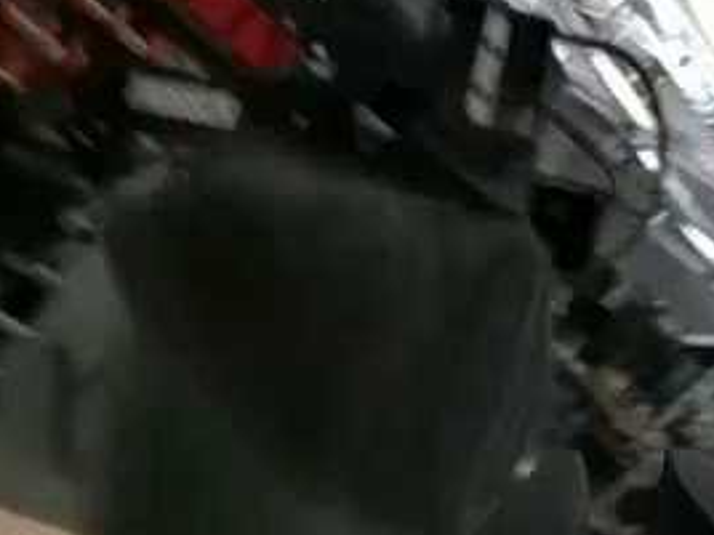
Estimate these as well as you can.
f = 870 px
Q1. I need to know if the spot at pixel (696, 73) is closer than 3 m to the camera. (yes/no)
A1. No

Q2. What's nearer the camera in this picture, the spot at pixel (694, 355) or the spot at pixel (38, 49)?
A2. The spot at pixel (38, 49)

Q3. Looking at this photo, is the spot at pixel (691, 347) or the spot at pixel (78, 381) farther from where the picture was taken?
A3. The spot at pixel (691, 347)

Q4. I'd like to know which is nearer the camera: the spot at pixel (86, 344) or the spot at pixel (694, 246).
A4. The spot at pixel (86, 344)

